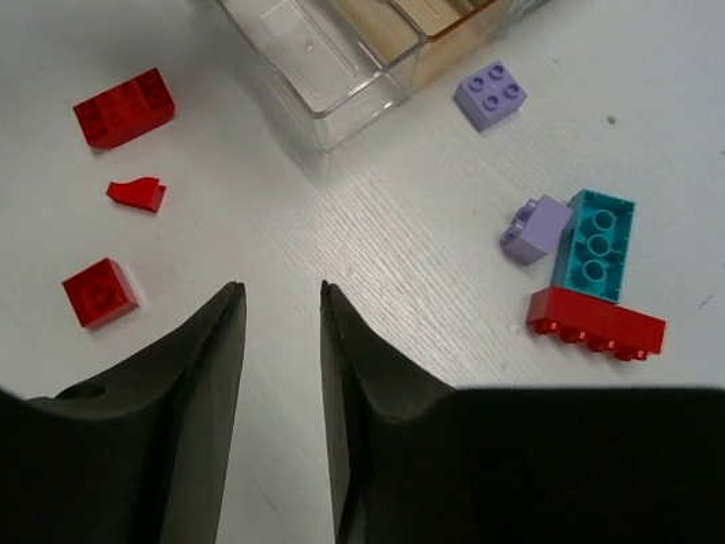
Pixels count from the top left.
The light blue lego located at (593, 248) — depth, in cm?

The z-distance from the camera to the light blue lego located at (593, 248) is 32 centimetres.

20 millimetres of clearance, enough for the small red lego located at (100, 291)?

No.

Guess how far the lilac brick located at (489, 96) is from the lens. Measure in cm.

The lilac brick located at (489, 96) sits 34 centimetres from the camera.

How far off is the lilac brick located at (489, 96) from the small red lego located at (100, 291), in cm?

A straight line from the small red lego located at (100, 291) to the lilac brick located at (489, 96) would be 27 centimetres long.

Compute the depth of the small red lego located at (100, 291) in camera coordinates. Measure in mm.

The small red lego located at (100, 291) appears at a camera distance of 325 millimetres.

